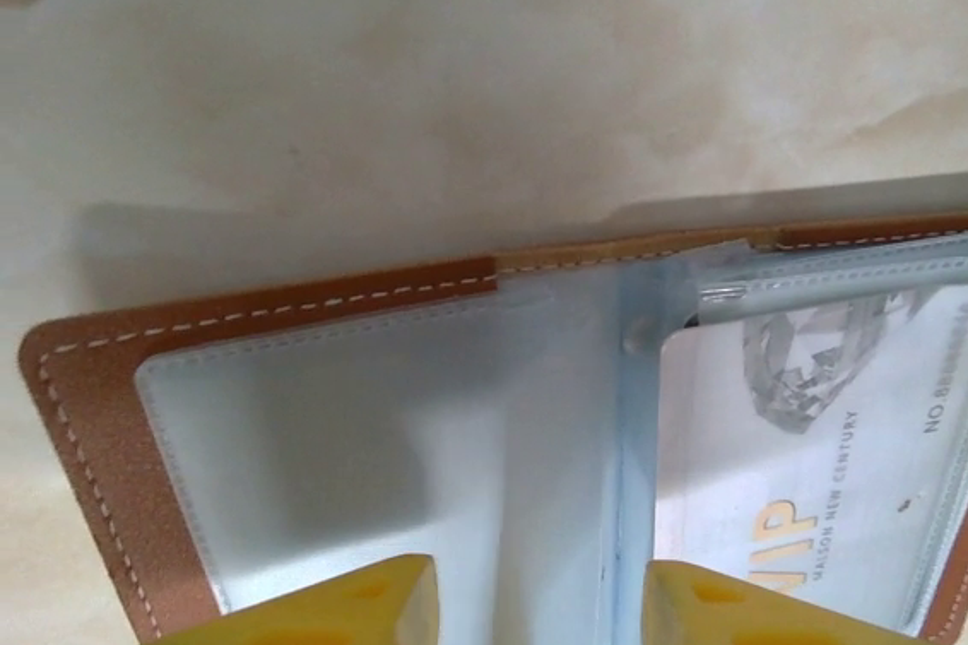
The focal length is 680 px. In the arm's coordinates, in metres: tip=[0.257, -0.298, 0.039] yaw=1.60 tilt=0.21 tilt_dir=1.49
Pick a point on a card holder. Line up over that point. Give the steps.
Card holder: at (264, 442)
Going straight down, the gripper lands at: (521, 516)
Gap right in the picture: about -0.036 m
Gap up in the picture: about 0.018 m
Picture right, in the arm's axes = (cos(yaw), sin(yaw)) = (cos(1.60), sin(1.60)) = (-0.029, 1.000)
Picture up, in the arm's axes = (-sin(yaw), cos(yaw)) = (-1.000, -0.029)
Move = gap right * picture right + gap up * picture up = -0.036 * (-0.029, 1.000) + 0.018 * (-1.000, -0.029) = (-0.017, -0.037) m
New position = tip + move = (0.257, -0.298) + (-0.017, -0.037) = (0.240, -0.335) m
Length of the move = sqrt((-0.017)^2 + (-0.037)^2) = 0.041 m
Lined up to begin with (within 0.02 m)? 0.041 >= 0.02, so no
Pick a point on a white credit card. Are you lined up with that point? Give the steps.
White credit card: at (814, 423)
Going straight down, the gripper lands at: (521, 516)
Gap right in the picture: about 0.045 m
Gap up in the picture: about 0.014 m
Picture right, in the arm's axes = (cos(yaw), sin(yaw)) = (cos(1.60), sin(1.60)) = (-0.029, 1.000)
Picture up, in the arm's axes = (-sin(yaw), cos(yaw)) = (-1.000, -0.029)
Move = gap right * picture right + gap up * picture up = 0.045 * (-0.029, 1.000) + 0.014 * (-1.000, -0.029) = (-0.015, 0.045) m
New position = tip + move = (0.257, -0.298) + (-0.015, 0.045) = (0.242, -0.253) m
Length of the move = sqrt((-0.015)^2 + 0.045^2) = 0.047 m
Lined up (within 0.02 m)? 0.047 >= 0.02, so no
